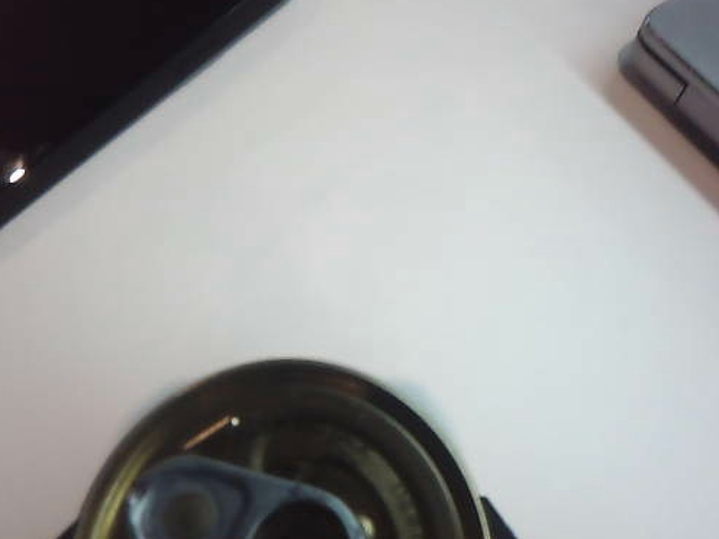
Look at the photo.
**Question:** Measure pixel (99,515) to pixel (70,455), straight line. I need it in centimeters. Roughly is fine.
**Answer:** 8

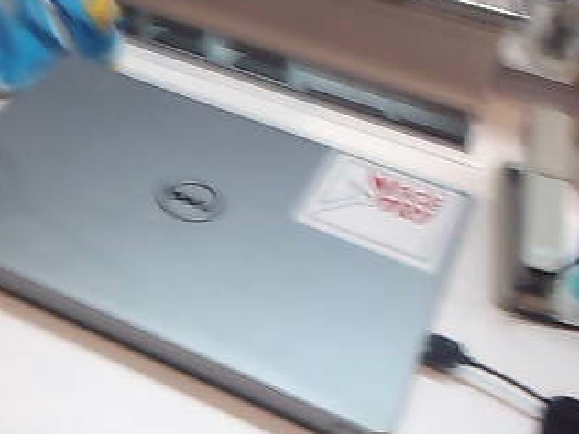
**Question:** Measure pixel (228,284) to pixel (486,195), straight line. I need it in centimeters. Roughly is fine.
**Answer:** 23

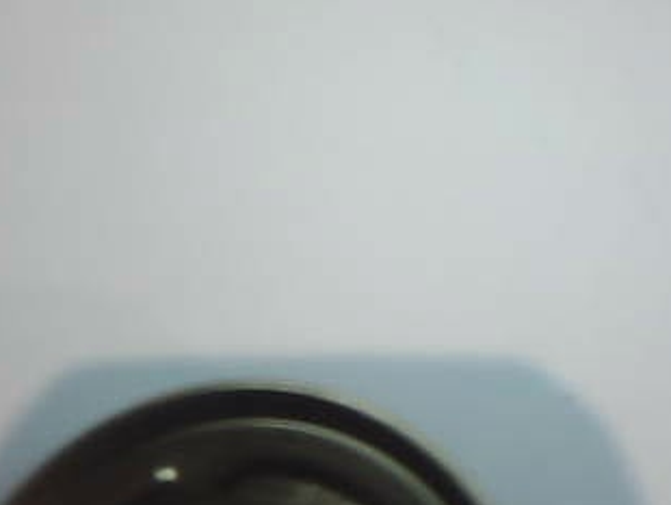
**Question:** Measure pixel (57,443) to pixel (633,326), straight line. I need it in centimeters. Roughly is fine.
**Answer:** 8

